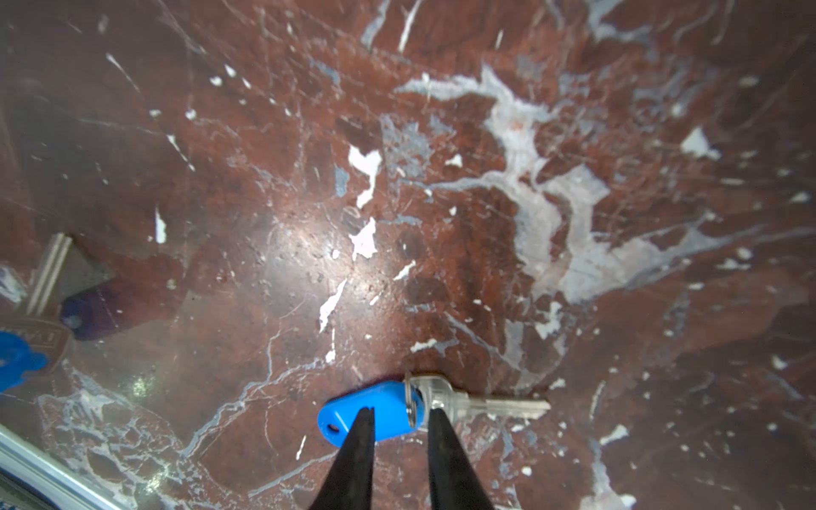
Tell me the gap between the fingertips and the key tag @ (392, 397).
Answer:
14 mm
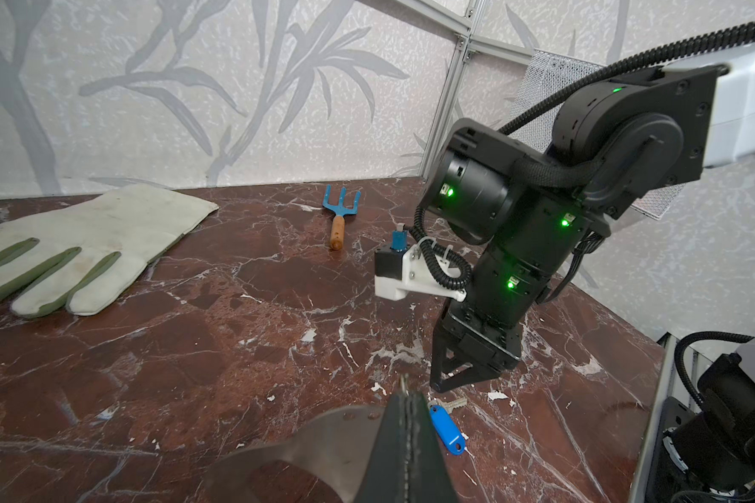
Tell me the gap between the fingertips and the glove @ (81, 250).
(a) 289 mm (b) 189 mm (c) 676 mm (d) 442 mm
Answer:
d
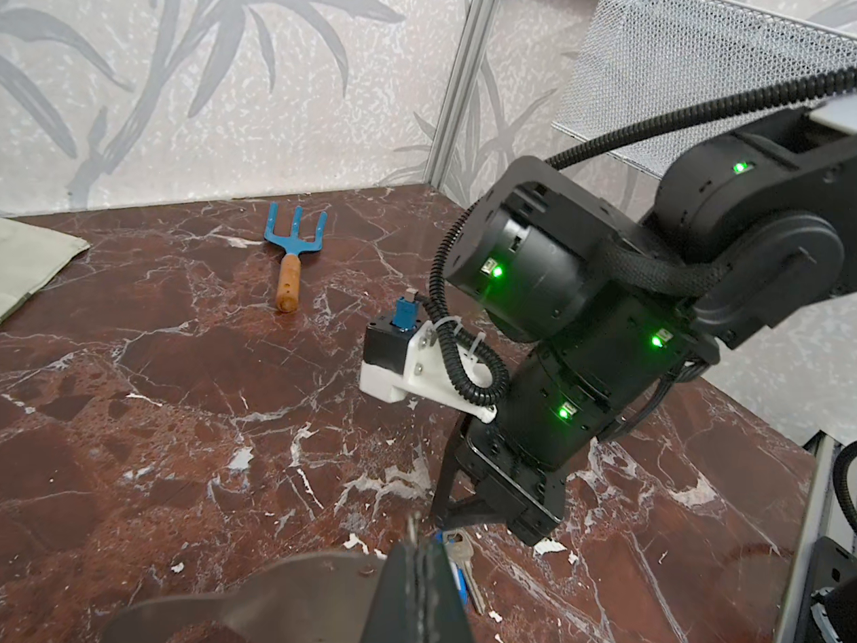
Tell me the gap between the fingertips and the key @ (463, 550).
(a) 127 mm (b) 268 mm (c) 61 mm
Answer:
b
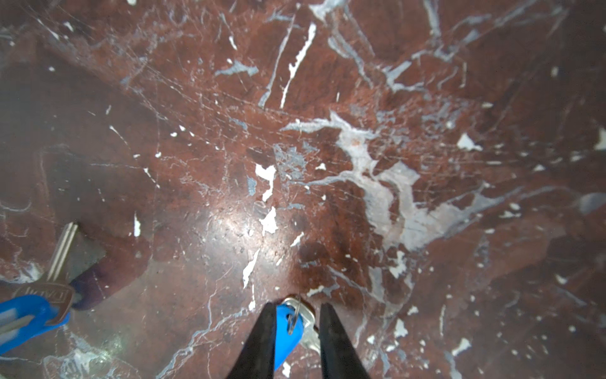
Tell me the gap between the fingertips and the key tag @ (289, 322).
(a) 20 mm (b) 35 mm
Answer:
a
